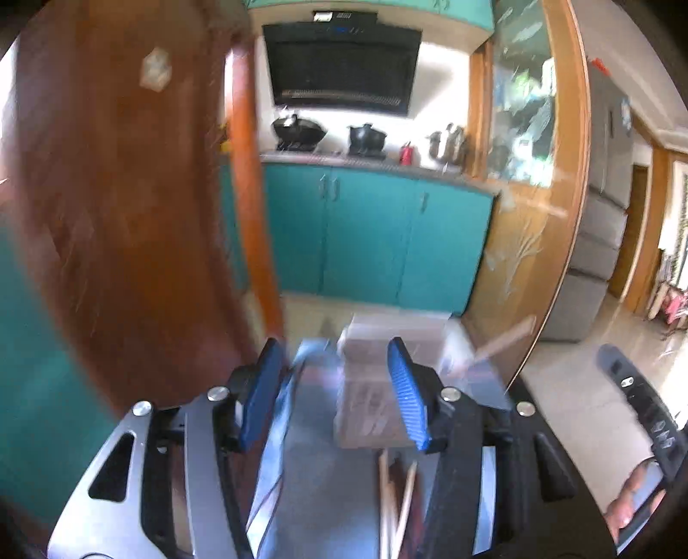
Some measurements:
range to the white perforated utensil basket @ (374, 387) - 24.5 centimeters.
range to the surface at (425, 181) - 113.2 centimeters.
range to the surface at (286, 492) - 22.7 centimeters.
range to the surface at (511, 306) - 93.3 centimeters.
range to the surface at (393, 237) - 126.4 centimeters.
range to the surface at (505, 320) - 96.5 centimeters.
